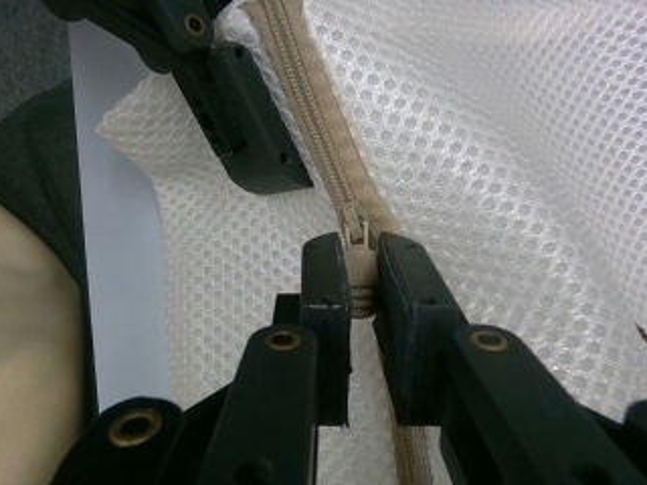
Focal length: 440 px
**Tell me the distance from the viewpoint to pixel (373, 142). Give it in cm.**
That's 9.7 cm.

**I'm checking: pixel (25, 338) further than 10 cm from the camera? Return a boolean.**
true

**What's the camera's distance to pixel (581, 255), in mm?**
About 100 mm from the camera.

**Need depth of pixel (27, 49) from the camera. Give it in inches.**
The camera is 35.1 in from pixel (27, 49).

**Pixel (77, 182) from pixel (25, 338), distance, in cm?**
About 9.9 cm apart.

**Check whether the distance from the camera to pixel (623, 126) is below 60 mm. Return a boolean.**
false

